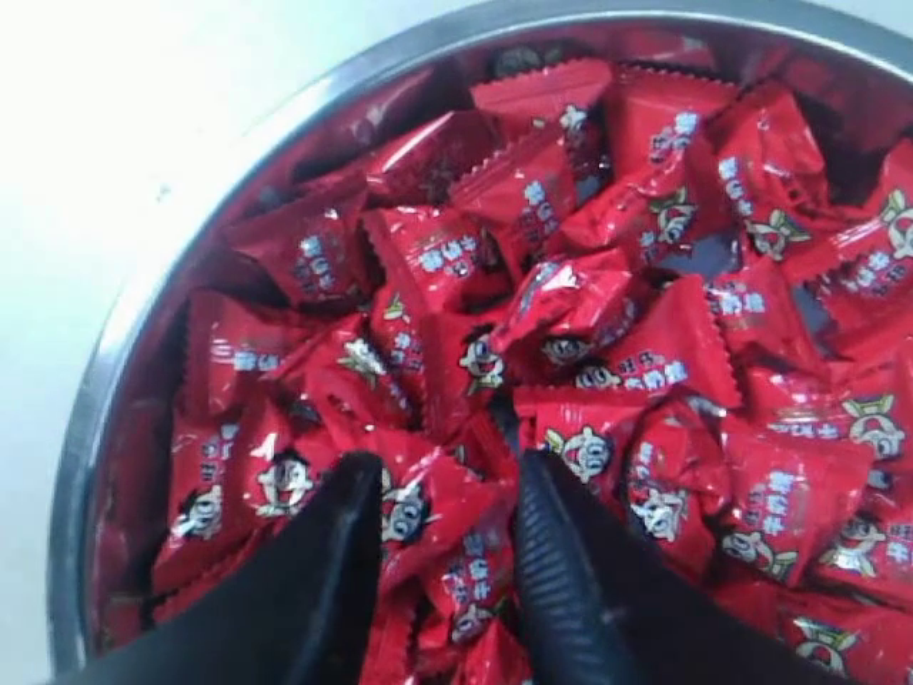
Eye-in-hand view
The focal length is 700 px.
### Tell me whether the bowl located at (848, 67) is left or right of the end effector. Reply in plain English.
Should be right.

### From the wrist cam's point of view, where is the red candy located at (518, 193) relative to the gripper's aim, horizontally and vertically? Measure in cm. Reply in plain English.
Shift it 1 centimeter to the right and 4 centimeters up.

### Question for the scene: gripper goes 3 centimeters ahead in its facing direction — is the bowl located at (848, 67) still beyond it?
yes

### Homework: in the wrist camera image, how far above or below the gripper axis is the bowl located at (848, 67)? Measure in cm. Reply in plain English.
7 centimeters up in the tool frame.

